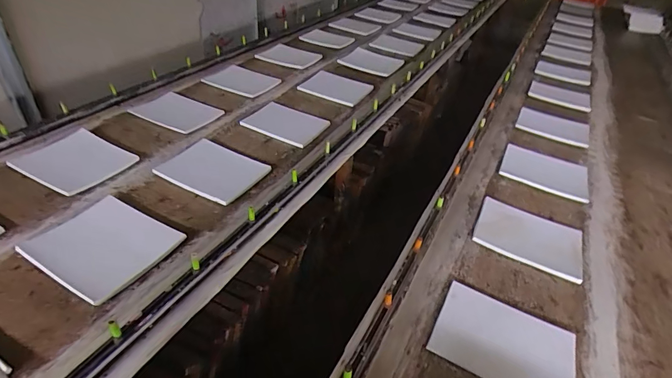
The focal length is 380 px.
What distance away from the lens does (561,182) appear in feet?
3.90

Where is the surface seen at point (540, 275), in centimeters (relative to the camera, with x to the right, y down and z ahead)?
(49.7, 21.1, 92.4)

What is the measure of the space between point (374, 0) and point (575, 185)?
174.1cm

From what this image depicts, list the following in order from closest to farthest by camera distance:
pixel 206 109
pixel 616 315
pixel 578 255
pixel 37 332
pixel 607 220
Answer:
1. pixel 37 332
2. pixel 616 315
3. pixel 578 255
4. pixel 607 220
5. pixel 206 109

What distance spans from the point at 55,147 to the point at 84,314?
0.60 m

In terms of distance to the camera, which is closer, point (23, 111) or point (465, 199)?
point (465, 199)

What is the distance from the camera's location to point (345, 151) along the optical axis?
1213 millimetres

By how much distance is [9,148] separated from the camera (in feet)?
3.43

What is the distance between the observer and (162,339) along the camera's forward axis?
0.72 meters

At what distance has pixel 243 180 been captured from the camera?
41.84 inches

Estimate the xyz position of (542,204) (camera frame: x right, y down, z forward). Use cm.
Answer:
(61.2, 4.7, 112.8)

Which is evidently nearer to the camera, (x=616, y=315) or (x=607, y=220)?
(x=616, y=315)

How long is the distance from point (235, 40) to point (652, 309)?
2.00m

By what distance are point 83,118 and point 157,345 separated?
80.9 cm

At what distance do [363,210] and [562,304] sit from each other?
1141 mm

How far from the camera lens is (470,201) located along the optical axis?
111.3cm

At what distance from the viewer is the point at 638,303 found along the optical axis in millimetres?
877

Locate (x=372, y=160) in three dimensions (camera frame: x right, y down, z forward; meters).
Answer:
(0.199, -0.154, 2.083)

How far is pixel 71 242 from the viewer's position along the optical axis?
2.722 ft

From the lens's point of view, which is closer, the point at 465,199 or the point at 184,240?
the point at 184,240

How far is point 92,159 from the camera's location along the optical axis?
1.09m

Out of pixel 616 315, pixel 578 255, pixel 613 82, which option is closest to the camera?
pixel 616 315

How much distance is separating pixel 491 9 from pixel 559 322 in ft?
7.37
